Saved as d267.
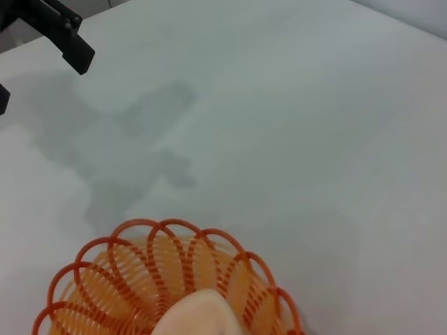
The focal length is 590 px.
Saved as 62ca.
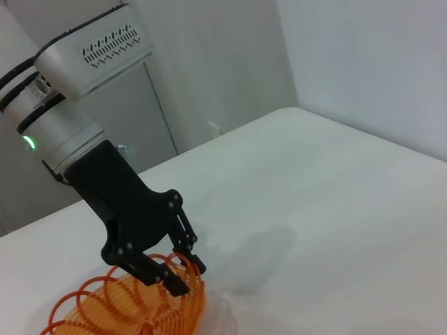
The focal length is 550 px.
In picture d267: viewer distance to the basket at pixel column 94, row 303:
13.8 inches
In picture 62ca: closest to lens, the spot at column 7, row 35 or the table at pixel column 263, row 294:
The spot at column 7, row 35
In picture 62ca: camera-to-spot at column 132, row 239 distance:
17.0 inches
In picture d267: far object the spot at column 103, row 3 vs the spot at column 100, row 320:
The spot at column 103, row 3
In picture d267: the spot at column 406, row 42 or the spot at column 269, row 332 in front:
The spot at column 269, row 332
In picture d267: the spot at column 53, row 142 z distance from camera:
22.1 inches
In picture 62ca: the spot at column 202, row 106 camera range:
61.3 inches
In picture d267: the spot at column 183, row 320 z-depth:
12.2 inches
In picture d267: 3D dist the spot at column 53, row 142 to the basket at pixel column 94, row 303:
9.9 inches
